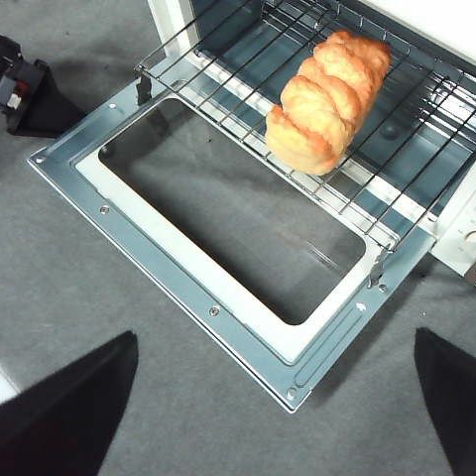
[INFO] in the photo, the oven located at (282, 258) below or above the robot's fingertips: above
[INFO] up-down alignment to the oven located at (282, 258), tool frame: down: 0.08 meters
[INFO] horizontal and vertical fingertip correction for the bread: right: 0.03 meters, then up: 0.05 meters
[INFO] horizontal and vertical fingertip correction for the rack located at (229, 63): left: 0.04 meters, then up: 0.07 meters
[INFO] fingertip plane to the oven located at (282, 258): 0.24 meters
